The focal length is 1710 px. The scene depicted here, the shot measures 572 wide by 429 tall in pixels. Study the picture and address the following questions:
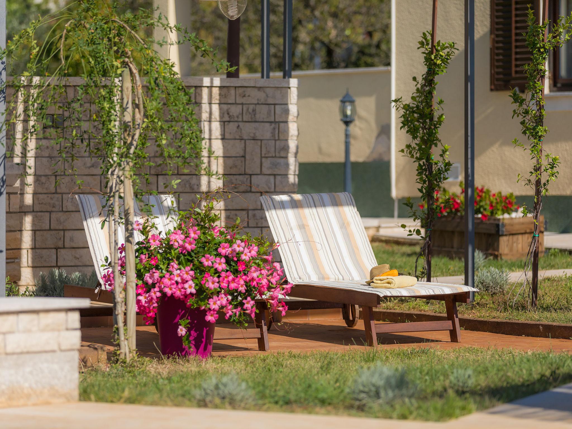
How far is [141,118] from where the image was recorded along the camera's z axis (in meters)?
9.76

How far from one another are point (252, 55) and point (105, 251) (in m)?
43.3

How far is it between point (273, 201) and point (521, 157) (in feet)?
52.0

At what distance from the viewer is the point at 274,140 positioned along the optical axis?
54.6 ft

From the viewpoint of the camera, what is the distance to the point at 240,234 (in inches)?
665

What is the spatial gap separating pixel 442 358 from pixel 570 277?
23.5 ft

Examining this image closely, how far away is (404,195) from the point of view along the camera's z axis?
107 ft

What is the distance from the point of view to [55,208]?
15.8 meters

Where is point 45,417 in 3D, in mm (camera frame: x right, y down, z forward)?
(-999, 845, 7105)

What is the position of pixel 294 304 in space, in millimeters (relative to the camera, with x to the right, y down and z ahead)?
(67, 691, 13078)

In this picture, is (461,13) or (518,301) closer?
(518,301)

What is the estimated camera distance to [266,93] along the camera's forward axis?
1655 centimetres

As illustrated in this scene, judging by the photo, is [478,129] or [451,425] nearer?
[451,425]

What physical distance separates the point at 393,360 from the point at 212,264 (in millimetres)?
1223

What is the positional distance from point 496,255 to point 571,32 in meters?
7.61

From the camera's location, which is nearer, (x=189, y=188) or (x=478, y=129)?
(x=189, y=188)

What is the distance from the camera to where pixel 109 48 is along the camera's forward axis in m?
9.57

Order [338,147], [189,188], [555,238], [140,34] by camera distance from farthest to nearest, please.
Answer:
1. [338,147]
2. [555,238]
3. [189,188]
4. [140,34]

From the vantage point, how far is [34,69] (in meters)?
9.14

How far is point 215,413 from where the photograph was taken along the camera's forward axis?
709 cm

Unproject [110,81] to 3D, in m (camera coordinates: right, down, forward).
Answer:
(-1.01, -0.76, 9.82)

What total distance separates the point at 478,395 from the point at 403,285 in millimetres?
4336

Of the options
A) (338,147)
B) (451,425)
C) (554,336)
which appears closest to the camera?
(451,425)
